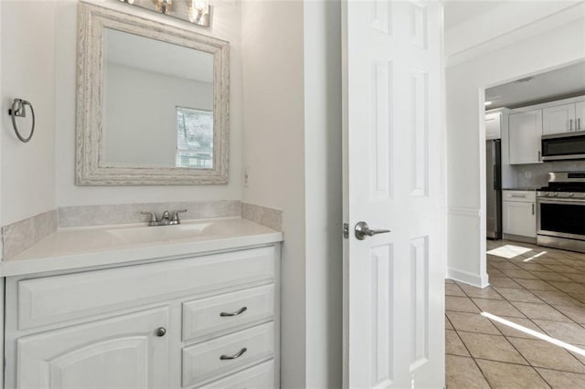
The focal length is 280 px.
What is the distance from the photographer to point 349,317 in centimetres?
111

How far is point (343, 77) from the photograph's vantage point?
110 cm

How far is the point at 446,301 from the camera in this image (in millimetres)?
2682

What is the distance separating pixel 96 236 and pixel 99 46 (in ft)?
3.21

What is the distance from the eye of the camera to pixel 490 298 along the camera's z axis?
2.73 meters

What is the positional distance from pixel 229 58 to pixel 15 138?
1.22m

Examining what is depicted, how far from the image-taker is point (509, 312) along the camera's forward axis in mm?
2424

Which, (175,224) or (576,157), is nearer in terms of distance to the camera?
(175,224)

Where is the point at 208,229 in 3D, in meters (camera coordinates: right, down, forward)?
(-0.46, 0.20, 1.53)

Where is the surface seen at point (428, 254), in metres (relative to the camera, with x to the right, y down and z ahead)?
(0.68, 0.30, 1.39)

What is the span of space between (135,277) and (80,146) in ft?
2.72

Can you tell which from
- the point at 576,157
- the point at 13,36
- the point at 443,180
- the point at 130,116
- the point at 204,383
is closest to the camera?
the point at 13,36

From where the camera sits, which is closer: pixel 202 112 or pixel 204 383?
pixel 204 383

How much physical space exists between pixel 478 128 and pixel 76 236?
3612 millimetres

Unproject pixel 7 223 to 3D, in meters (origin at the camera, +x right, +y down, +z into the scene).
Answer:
(-0.88, 0.09, 0.86)

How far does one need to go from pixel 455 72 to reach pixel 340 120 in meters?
2.85

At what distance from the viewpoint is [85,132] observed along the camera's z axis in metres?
1.39

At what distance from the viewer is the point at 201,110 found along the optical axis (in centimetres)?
171

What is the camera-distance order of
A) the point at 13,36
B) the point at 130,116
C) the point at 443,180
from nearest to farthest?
1. the point at 13,36
2. the point at 130,116
3. the point at 443,180

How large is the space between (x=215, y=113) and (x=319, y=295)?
1244 millimetres

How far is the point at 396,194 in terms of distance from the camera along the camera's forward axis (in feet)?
4.14

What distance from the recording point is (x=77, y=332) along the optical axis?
2.97ft

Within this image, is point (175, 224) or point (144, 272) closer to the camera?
point (144, 272)
